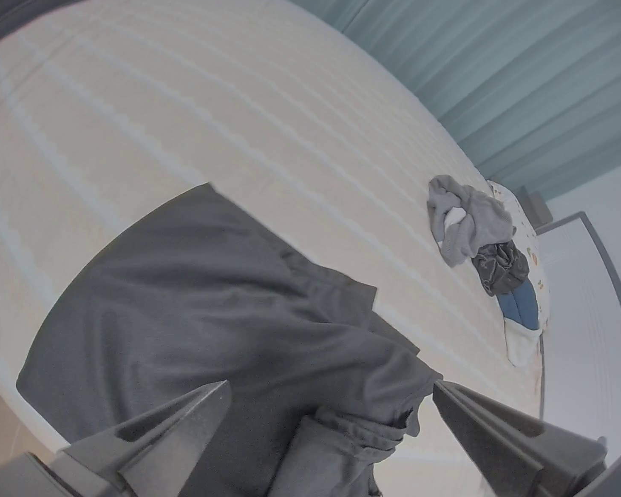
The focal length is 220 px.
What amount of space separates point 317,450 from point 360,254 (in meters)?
0.20

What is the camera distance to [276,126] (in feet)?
0.93

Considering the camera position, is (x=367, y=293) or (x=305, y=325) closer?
(x=305, y=325)

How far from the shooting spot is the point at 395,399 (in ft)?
0.57

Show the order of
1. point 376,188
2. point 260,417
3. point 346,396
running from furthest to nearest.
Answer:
point 376,188
point 346,396
point 260,417

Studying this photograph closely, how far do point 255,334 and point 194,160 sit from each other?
6.96 inches

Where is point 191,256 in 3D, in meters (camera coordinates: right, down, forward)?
(-0.088, 0.004, 0.155)

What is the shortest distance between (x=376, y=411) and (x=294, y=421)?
0.08 meters

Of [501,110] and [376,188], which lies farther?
[501,110]

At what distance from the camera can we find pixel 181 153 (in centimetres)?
20.0

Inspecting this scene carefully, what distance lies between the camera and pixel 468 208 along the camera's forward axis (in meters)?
0.39

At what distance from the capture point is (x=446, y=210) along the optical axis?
1.232 feet

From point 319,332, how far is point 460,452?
1.086ft

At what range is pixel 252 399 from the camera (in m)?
0.13

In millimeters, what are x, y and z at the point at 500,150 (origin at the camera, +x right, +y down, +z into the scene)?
(1165, -664, 1047)

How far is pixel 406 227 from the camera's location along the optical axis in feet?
1.09

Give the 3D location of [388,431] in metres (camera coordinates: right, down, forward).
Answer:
(0.067, 0.160, 0.146)

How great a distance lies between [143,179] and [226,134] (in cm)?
10.8

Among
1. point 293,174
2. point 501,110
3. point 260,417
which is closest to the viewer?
point 260,417

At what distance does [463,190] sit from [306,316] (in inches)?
17.96

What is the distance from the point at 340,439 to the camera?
131 mm

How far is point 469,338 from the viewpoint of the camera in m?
0.31

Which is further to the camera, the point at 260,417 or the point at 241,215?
the point at 241,215
